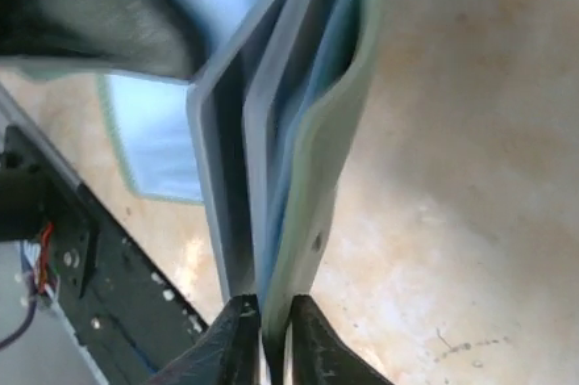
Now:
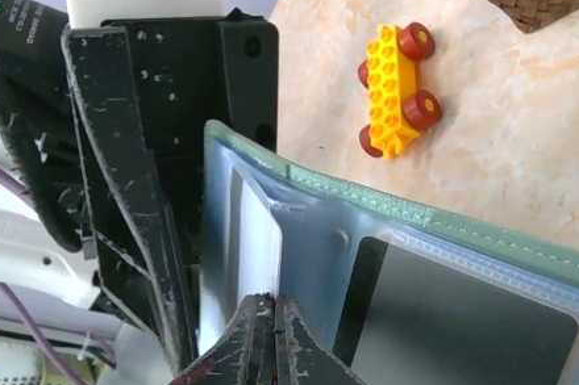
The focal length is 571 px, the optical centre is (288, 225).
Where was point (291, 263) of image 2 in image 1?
moved
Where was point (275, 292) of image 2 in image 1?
moved
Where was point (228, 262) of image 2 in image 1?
moved
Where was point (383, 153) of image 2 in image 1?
out of view
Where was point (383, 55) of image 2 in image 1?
out of view
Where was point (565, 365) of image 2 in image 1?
moved
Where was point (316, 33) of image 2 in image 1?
out of view
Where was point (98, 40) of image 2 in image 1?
moved
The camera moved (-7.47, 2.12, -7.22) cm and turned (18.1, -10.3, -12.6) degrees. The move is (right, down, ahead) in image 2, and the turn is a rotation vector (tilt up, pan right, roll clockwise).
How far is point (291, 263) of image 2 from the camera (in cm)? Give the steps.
Match in image 1: it moved, so can't triangulate
Estimated depth ≈ 14.3 cm
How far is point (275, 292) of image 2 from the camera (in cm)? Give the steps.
Match in image 1: it moved, so can't triangulate
Estimated depth ≈ 13.9 cm
